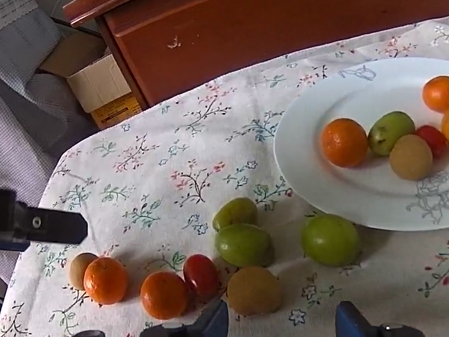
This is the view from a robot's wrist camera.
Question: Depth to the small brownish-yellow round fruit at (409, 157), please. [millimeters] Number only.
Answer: 223

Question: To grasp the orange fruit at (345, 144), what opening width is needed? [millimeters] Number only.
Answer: 32

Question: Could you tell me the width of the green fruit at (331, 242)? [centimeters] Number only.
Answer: 3.2

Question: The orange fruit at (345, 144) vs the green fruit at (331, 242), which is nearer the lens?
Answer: green fruit

